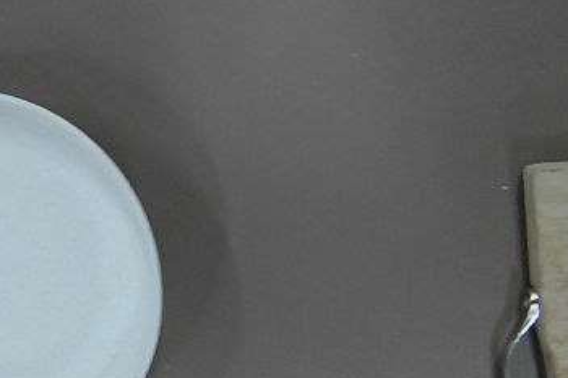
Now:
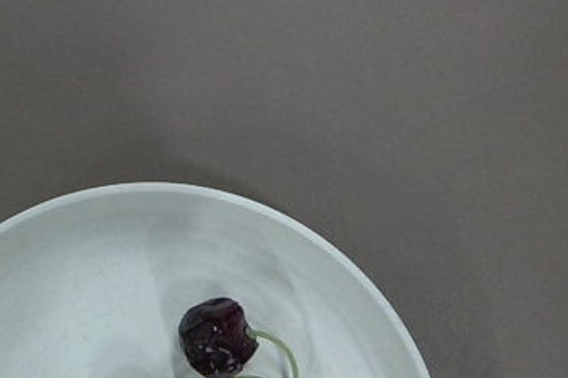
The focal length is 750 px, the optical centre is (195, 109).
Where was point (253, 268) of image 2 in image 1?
[50, 148]
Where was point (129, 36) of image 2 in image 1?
out of view
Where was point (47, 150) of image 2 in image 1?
out of view
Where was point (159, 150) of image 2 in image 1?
out of view
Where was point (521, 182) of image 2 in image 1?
[249, 95]
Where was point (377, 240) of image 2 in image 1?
[143, 133]
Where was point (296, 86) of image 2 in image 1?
[89, 22]
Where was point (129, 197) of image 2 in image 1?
out of view
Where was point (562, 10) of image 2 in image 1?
out of view
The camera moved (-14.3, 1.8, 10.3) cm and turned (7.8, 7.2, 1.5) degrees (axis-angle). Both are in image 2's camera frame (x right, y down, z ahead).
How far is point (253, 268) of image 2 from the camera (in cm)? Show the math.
Match in image 1: (50, 148)
Lens distortion: small
Without the rotation = (50, 148) rotated by (-7.8, -7.2, -1.5) degrees = (-52, 260)
Parallax in x = -52 - 253 = -305 px
Pixels from centre = -52 - 195 = -247 px
Depth = (focal length · move right - pixels from centre · move ahead) / parallax = (750 · (-14.3) - (-247) · 10.3) / (-305) = (-10725 - (-2544.1)) / (-305) = -8180.9 / (-305) = 26.8 cm
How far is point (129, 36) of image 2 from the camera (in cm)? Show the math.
Match in image 1: out of view, so can't triangulate
Estimated depth ≈ 28.3 cm
